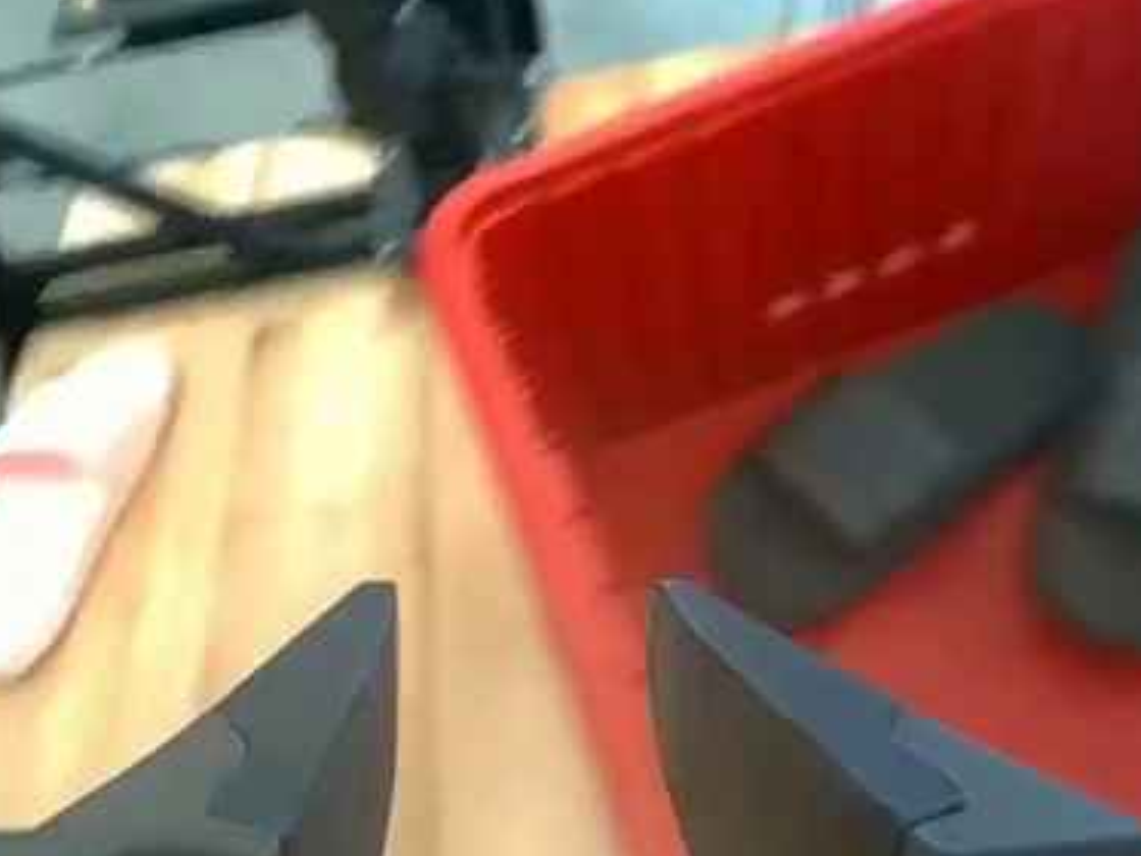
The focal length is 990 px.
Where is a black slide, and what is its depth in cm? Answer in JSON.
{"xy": [910, 432], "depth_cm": 47.4}
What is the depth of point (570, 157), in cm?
44.5
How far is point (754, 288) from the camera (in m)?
0.513
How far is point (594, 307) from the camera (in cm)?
49.7
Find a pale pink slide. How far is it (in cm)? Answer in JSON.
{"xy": [65, 457], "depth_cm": 63.0}
